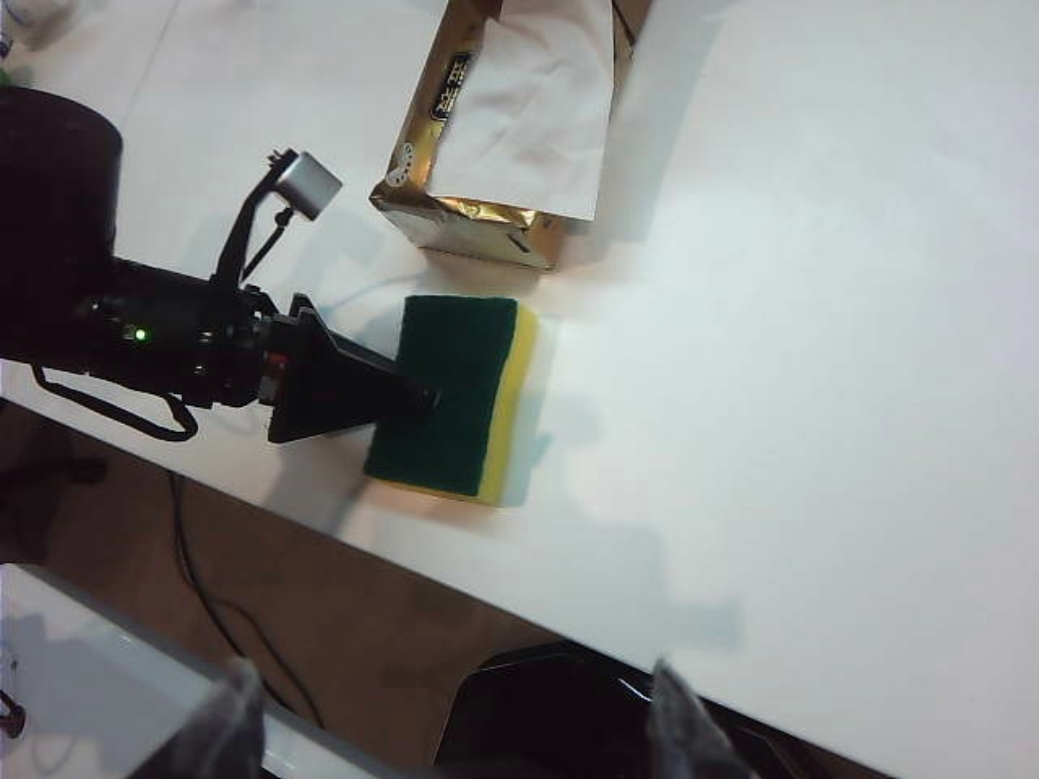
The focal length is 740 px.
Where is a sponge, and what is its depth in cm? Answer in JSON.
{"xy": [466, 348], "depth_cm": 38.2}
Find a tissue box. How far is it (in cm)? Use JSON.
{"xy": [456, 226], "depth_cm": 39.0}
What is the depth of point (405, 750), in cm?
125.3
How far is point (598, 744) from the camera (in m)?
0.957
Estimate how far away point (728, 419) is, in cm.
34.2
